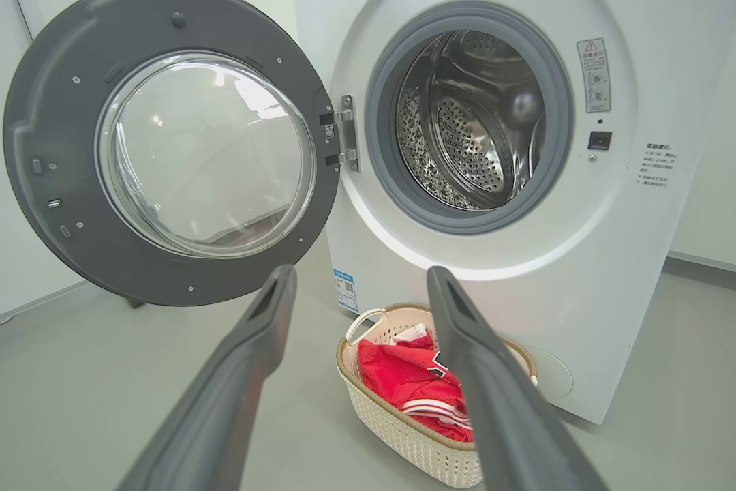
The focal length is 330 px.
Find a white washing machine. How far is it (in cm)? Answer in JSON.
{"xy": [489, 123], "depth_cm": 50.1}
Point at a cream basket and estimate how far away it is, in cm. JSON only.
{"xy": [441, 455], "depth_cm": 46.2}
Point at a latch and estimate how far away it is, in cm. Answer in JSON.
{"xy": [338, 120], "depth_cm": 61.5}
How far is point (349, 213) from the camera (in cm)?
69.7
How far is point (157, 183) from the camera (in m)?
0.46
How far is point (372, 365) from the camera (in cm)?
59.4
